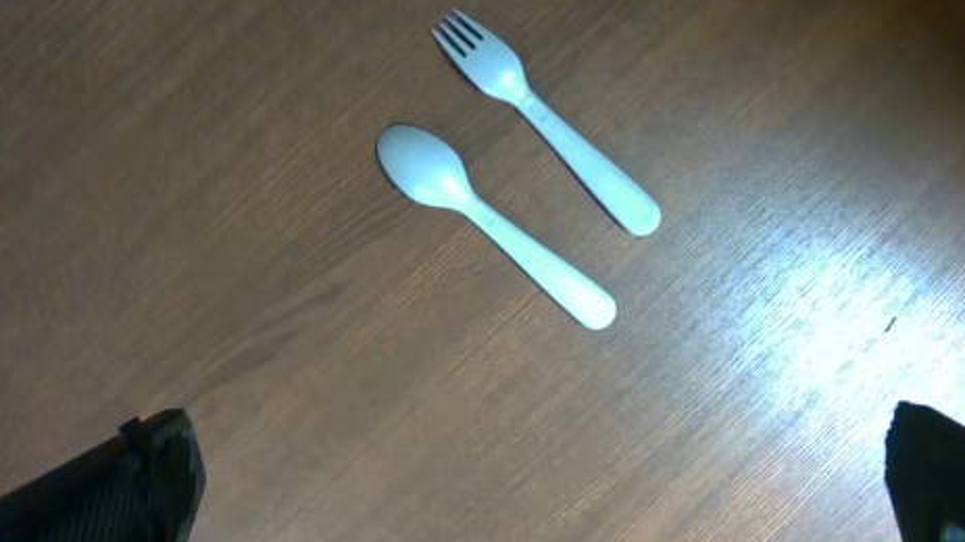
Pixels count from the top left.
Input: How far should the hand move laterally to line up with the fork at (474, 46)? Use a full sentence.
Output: Seen from the wrist camera, the fork at (474, 46) is offset from the fingertips by 2.9 centimeters to the left.
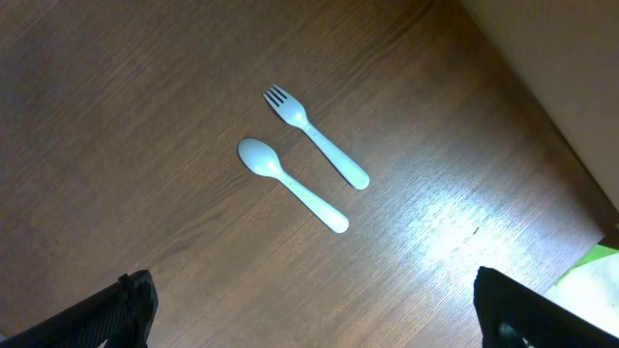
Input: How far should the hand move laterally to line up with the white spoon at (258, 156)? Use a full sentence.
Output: Seen from the wrist camera, the white spoon at (258, 156) is offset from the fingertips by 5.6 centimeters to the left.
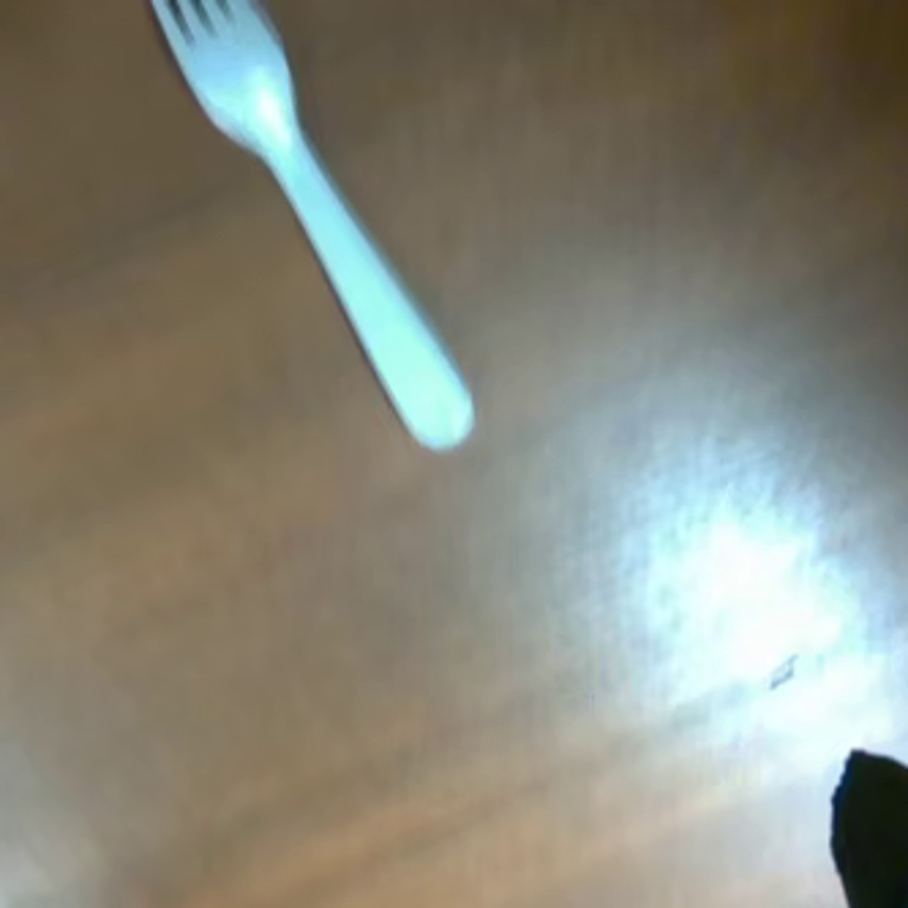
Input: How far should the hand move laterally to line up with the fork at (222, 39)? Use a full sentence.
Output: Seen from the wrist camera, the fork at (222, 39) is offset from the fingertips by 3.9 centimeters to the left.
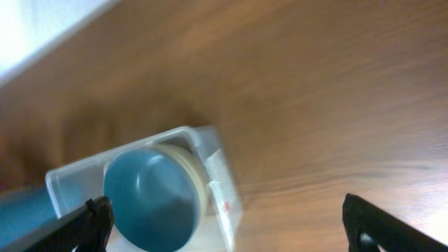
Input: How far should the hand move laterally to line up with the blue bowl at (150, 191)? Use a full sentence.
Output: Seen from the wrist camera, the blue bowl at (150, 191) is offset from the fingertips by 12.7 centimeters to the left.
